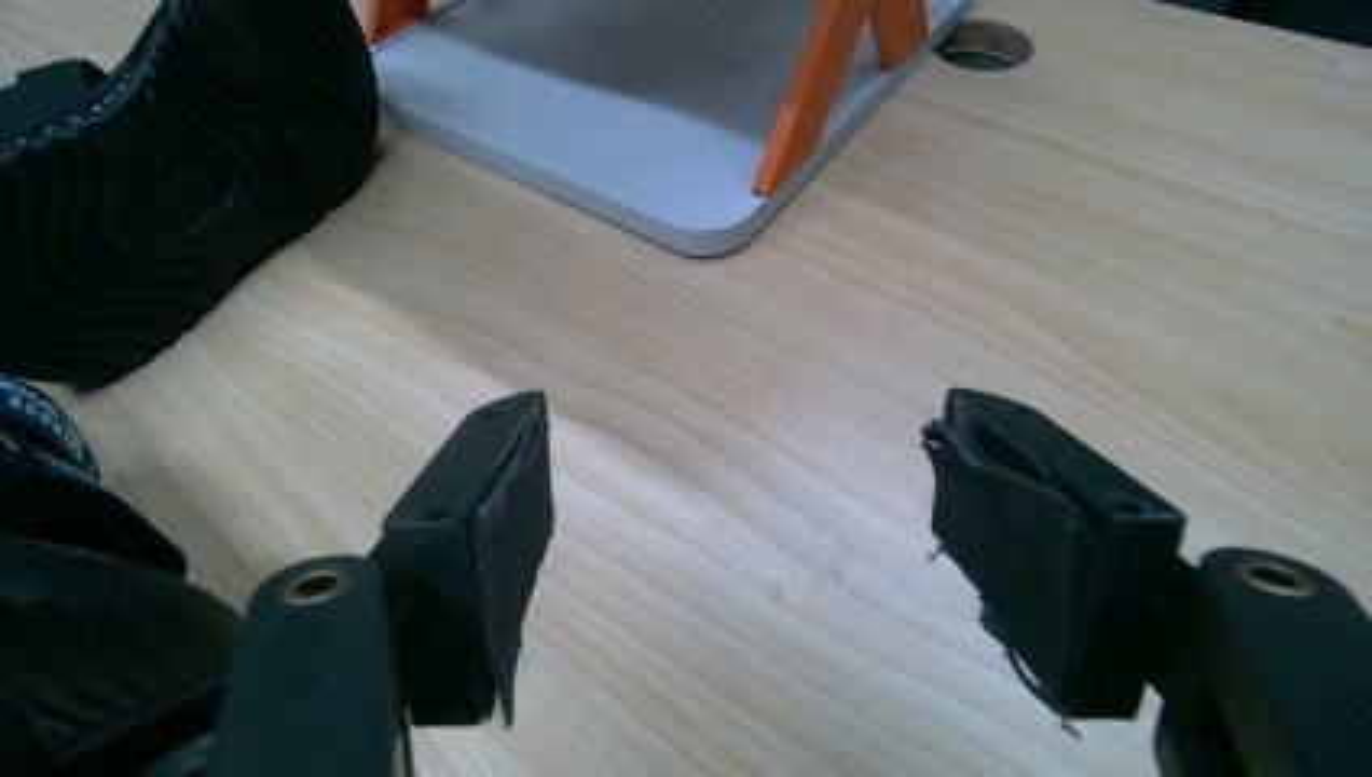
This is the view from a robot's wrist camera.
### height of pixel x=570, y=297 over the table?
0 mm.

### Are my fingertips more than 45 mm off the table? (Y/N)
Y.

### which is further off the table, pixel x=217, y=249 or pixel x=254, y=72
Pixel x=254, y=72.

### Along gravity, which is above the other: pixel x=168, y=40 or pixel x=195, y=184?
Pixel x=168, y=40.

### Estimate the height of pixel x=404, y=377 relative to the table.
0 mm.

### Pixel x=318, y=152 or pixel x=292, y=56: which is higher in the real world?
Pixel x=292, y=56.

